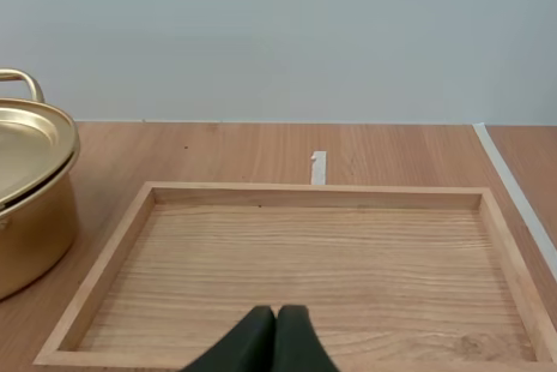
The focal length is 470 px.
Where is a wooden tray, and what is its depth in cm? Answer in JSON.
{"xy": [304, 265], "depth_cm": 29.9}
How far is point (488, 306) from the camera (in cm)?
27.1
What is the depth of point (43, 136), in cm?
31.7
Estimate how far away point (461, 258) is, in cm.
30.5
